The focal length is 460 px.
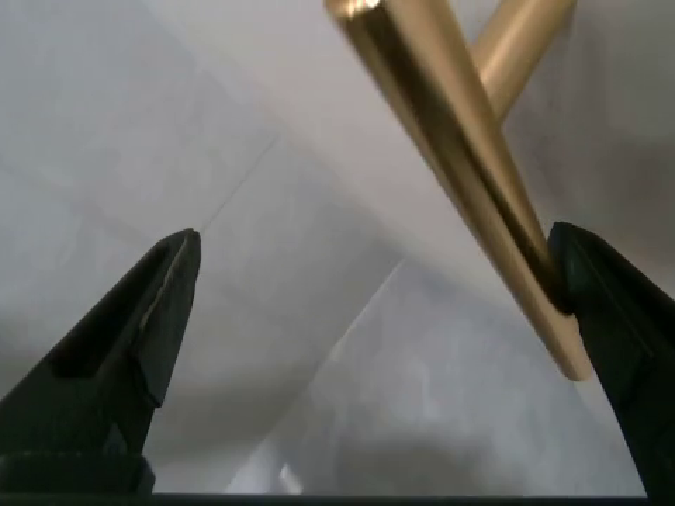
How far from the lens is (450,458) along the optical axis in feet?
2.27

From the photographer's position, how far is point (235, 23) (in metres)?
0.41

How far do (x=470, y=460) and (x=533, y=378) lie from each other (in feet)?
0.50

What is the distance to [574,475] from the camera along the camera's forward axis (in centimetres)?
60.2

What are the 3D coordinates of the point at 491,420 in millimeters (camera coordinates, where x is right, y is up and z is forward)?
(231, -252, 684)

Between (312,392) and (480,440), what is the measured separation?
324 mm

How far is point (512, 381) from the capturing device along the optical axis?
69.1 cm

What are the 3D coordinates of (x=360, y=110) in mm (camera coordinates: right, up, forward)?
(20, 123, 395)

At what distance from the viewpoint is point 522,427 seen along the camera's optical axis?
0.66 m

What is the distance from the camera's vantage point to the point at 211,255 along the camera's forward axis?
634 mm

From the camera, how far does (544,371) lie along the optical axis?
67.8cm

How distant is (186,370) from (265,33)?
0.51 metres

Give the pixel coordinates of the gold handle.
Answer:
[457, 155]

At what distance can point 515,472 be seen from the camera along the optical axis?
2.095ft
